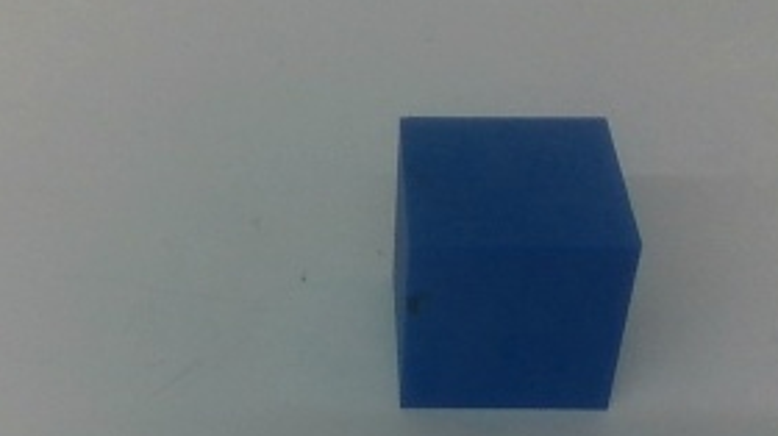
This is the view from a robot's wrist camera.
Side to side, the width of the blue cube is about 4.9 cm.
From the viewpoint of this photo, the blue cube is 25.7 cm away.
